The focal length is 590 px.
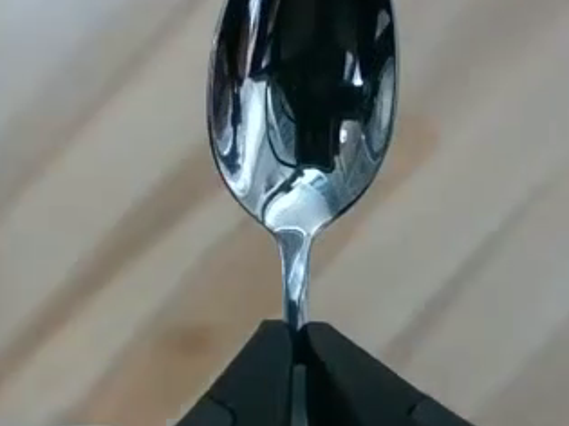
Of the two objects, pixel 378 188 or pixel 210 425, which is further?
pixel 378 188

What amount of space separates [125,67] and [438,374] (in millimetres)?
211

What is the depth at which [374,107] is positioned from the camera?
11.2cm

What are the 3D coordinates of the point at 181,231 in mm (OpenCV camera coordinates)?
(-50, 9, 278)

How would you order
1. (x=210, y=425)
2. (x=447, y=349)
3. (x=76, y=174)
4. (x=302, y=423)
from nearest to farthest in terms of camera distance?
(x=210, y=425), (x=302, y=423), (x=447, y=349), (x=76, y=174)

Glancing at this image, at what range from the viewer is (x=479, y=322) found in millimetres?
264

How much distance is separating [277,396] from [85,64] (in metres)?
0.265

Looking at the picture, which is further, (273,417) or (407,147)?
(407,147)

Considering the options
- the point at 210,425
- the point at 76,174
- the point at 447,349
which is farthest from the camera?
the point at 76,174

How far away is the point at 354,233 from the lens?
27.4cm

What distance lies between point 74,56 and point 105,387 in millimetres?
167

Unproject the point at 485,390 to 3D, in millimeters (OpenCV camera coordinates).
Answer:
(87, 78, 259)

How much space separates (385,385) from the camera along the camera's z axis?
78mm

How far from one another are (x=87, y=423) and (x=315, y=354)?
0.215 meters

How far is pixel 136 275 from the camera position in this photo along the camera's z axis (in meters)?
0.276

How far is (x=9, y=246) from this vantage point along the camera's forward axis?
0.281 m

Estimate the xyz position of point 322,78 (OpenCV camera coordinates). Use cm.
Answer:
(0.7, -2.4, 10.9)

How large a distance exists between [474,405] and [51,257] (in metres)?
0.208

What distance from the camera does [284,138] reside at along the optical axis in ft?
0.361

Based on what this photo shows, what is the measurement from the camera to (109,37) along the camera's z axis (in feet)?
0.981

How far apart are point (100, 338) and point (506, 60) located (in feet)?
0.763

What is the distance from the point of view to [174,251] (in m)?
0.277
